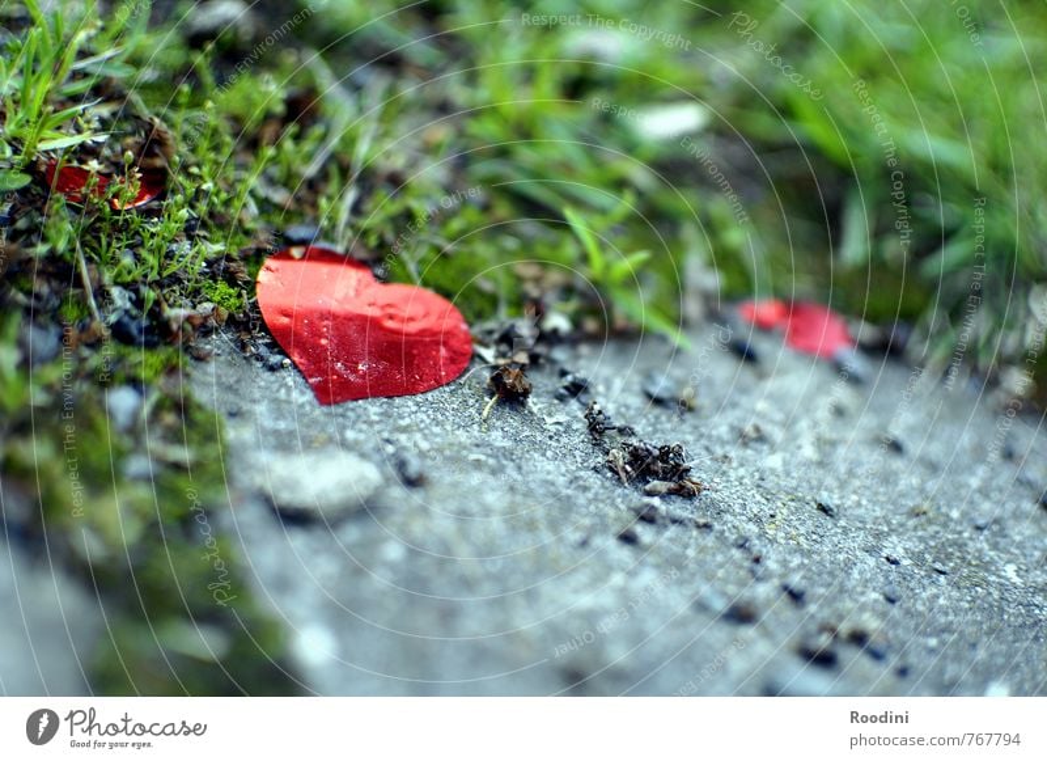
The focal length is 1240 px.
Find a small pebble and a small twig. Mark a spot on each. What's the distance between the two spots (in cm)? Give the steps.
Small pebble: pixel (318, 483), depth ≈ 20.7 cm
Small twig: pixel (87, 286), depth ≈ 21.6 cm
Offset across the image ≈ 5.3 cm
Depth offset = 21.6 − 20.7 = 0.9 cm
Total distance = √(offset across the image² + depth offset²) = √(5.3² + 0.9²) = 5.4 cm
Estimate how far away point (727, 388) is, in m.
0.264
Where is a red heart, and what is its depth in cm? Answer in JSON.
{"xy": [360, 328], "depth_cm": 23.4}
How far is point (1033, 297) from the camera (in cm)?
28.7
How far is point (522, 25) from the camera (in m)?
0.306
